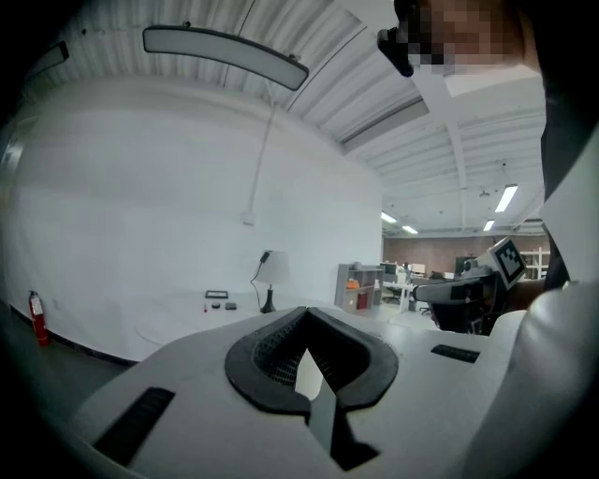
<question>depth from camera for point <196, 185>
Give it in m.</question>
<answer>0.819</answer>
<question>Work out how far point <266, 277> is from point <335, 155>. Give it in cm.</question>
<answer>162.1</answer>
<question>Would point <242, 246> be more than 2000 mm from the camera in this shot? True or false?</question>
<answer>false</answer>
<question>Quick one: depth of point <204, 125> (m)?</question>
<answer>0.800</answer>
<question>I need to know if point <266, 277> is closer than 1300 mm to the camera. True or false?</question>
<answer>true</answer>
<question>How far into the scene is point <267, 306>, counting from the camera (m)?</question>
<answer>0.771</answer>
